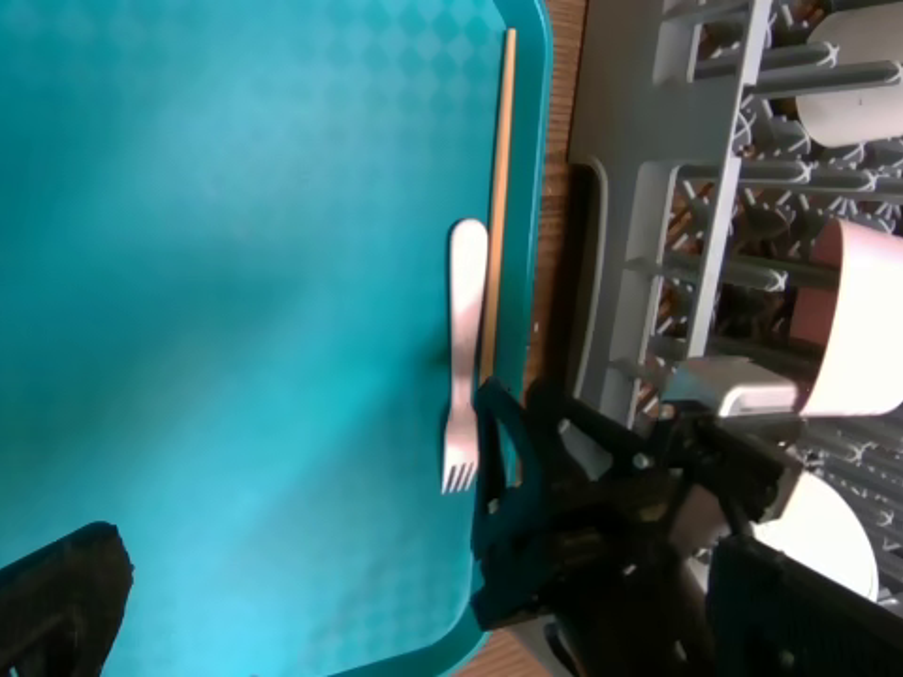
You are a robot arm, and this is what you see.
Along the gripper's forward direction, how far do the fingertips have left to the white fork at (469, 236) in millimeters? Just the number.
243

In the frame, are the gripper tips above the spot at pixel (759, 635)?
Yes

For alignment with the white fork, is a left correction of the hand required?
No

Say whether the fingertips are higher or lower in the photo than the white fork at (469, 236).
Lower

